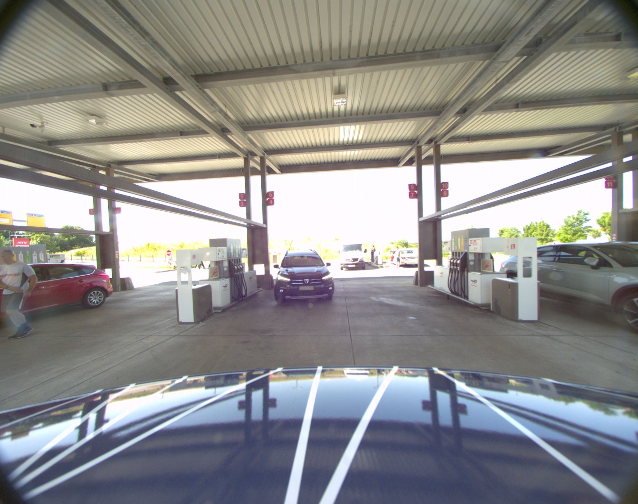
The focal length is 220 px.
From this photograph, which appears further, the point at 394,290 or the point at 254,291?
the point at 394,290

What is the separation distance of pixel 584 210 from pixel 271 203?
38541 mm

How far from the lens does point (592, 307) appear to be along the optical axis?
165 inches

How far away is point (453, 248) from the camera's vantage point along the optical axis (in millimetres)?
6492

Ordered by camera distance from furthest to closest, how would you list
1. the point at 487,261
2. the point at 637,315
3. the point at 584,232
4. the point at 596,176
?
the point at 584,232, the point at 487,261, the point at 637,315, the point at 596,176

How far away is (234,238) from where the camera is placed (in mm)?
60197

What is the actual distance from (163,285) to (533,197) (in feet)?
51.8

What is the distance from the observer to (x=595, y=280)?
419 cm

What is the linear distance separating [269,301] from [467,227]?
35797mm

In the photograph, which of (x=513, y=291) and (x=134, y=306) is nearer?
(x=513, y=291)

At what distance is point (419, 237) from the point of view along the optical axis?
874cm

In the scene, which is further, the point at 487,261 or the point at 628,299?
the point at 487,261

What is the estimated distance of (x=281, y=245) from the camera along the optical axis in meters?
53.0

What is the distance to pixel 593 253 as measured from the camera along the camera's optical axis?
4.50 metres

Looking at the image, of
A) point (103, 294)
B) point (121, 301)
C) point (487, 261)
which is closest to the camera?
point (487, 261)

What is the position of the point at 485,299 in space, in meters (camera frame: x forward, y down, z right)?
(5.20, 1.04, 3.83)

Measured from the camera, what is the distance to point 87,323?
583 centimetres

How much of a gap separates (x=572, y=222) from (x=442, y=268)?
32.9m

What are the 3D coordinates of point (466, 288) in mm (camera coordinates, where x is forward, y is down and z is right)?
(5870, 881, 3835)

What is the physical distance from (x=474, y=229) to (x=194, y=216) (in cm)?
3865

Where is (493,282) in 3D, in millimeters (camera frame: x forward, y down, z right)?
(5161, 641, 4001)

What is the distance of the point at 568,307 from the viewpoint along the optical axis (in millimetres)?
4638

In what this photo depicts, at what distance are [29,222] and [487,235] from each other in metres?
64.1
